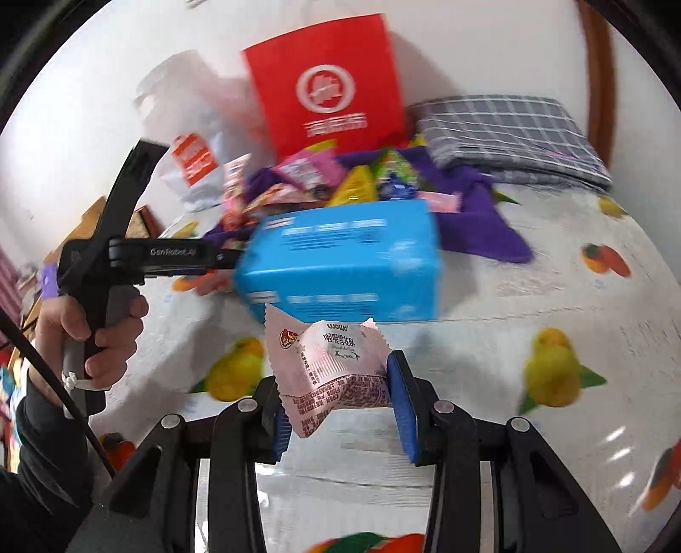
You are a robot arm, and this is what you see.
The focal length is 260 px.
* **spatial distance the crinkly pale-pink sachet at (329,373) to the glossy blue carton at (344,264) (mm):** 90
* **depth at the glossy blue carton at (344,264) (mm):** 170
* **depth of the crinkly pale-pink sachet at (329,373) (mm):** 93
* **depth of the spot at (460,166) (mm):** 290
* **estimated 3D distance, the spot at (263,320) to the spot at (241,433) (mm):** 164
* **distance between the spot at (263,292) and the spot at (475,369) (mm):** 165
* **camera-to-spot at (263,292) distance (mm):** 196
* **depth order the spot at (475,369) vs the spot at (444,334) - farther:** spot at (444,334)
